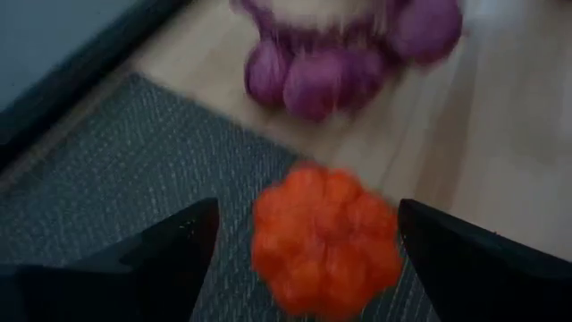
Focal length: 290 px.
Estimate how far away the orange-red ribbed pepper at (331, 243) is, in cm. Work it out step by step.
Actual size ≈ 7.2 cm
Endpoints: (252, 238), (398, 248)
Apparent size = sqrt((398 - 252)^2 + (248 - 238)^2) = 146 px
Depth = focal length * actual size / apparent size = 290 * 7.2 / 146 = 14.3 cm
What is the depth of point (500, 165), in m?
0.223
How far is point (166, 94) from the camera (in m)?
0.229
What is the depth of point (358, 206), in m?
0.142
